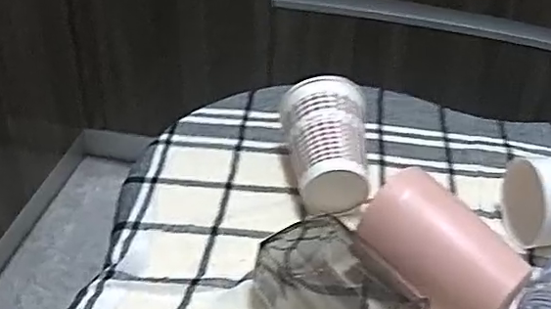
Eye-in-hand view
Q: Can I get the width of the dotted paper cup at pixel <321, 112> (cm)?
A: 5.9 cm
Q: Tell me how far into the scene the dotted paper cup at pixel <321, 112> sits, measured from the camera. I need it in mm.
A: 461 mm
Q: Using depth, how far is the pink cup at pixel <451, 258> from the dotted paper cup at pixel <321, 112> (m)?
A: 0.163 m
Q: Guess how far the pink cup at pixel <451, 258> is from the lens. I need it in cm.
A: 34.8 cm
